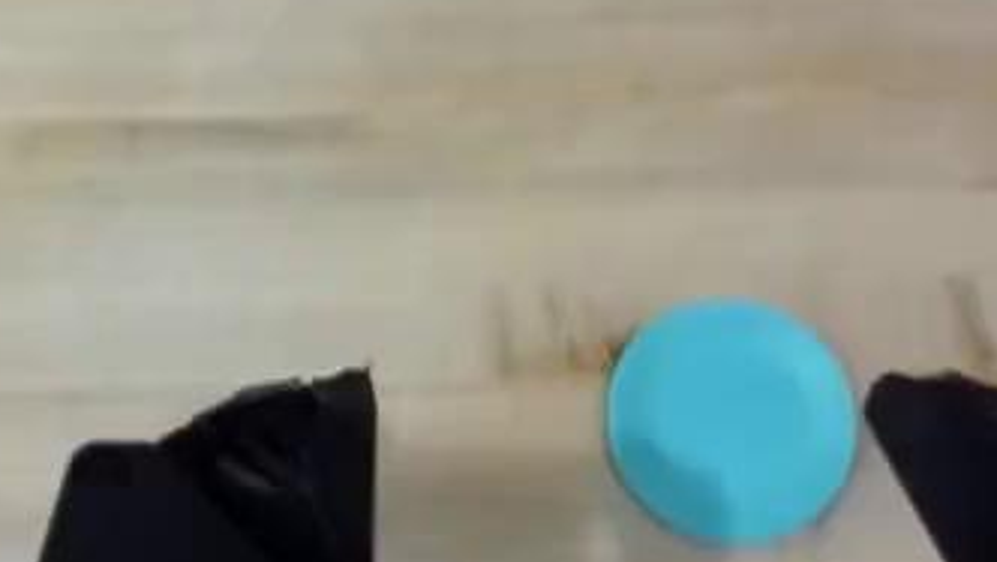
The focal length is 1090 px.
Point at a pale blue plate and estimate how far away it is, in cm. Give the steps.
Position in the image: (728, 401)
Edge pixels: (732, 302), (732, 542)
Size in the image = 542 - 302 = 240 px
True size ≈ 11.2 cm
Depth = focal length * true size / size in the image = 1090 * 11.2 / 240 = 50.9 cm
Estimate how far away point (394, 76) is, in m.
0.557
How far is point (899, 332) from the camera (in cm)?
52.5
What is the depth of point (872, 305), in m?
0.528
